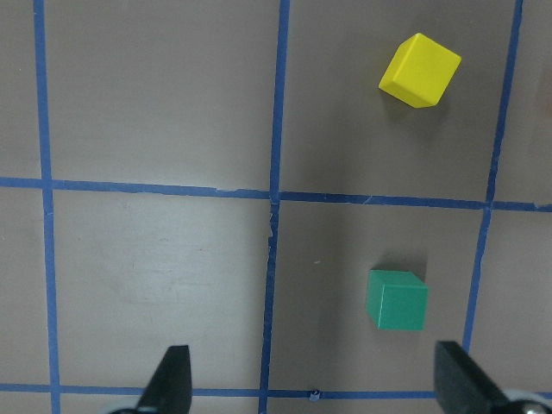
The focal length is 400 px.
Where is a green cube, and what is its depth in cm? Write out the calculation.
Position in the image: (398, 295)
Endpoints: (366, 298), (426, 302)
Span in pixels = sqrt((426 - 366)^2 + (302 - 298)^2) = 60 px
True span: about 6.4 cm
Depth = focal length * true span / span in pixels = 400 * 6.4 / 60 = 42.7 cm
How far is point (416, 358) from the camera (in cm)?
48.1
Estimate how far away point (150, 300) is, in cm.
44.9
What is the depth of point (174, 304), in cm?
45.2
